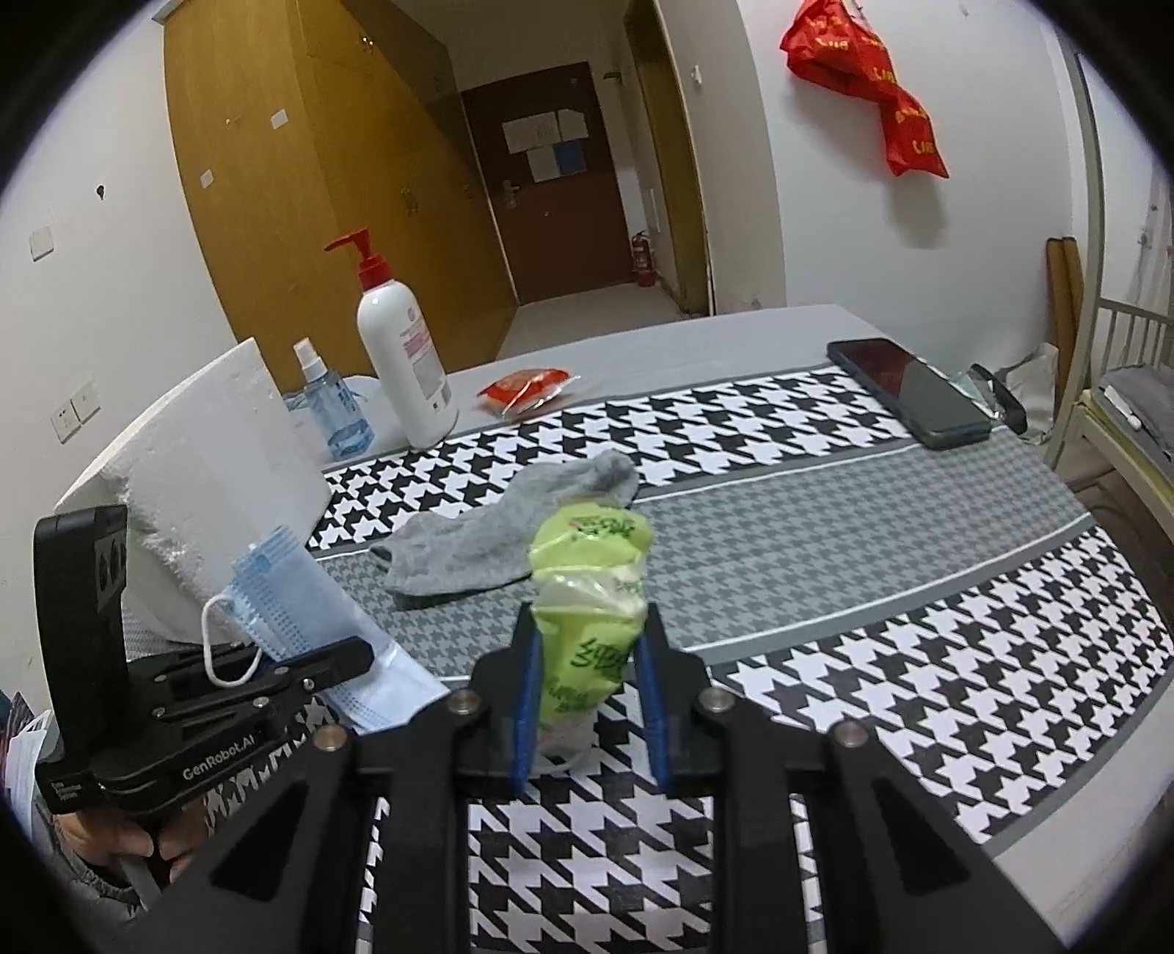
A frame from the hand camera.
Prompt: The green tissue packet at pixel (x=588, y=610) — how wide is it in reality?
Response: Probably around 2.9 centimetres.

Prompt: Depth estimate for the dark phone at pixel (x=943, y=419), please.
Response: Depth: 24.4 centimetres.

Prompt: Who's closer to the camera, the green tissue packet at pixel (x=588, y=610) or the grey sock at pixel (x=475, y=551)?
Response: The green tissue packet, I think.

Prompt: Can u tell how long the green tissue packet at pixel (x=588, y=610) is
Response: I'd say 5.8 centimetres.

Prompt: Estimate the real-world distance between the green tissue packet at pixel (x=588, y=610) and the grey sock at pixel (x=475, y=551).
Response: 15.6 centimetres

